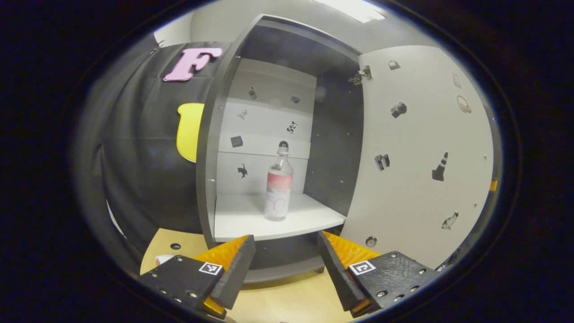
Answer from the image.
The range offset of the spot at (321, 165) beyond the spot at (367, 137) is eighty-seven millimetres.
The range offset of the spot at (303, 197) beyond the spot at (374, 71) is one hundred thirty-three millimetres.
A string stretched from the spot at (367, 137) to the spot at (360, 180) would measure fifty-eight millimetres.
In this image, the depth of the spot at (366, 185) is roughly one hundred forty-two millimetres.
A string stretched from the spot at (366, 185) to the spot at (351, 79) would measure one hundred sixty-seven millimetres.
The range from the camera to the spot at (351, 79) is one hundred fifty-seven millimetres.
